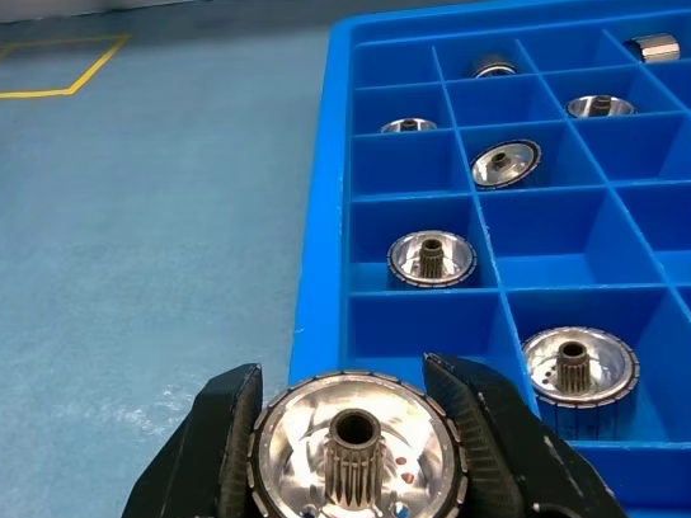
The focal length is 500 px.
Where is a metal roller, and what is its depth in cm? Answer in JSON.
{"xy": [358, 465], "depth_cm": 7.7}
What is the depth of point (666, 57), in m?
0.28
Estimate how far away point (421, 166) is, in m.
0.25
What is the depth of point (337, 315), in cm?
14.1
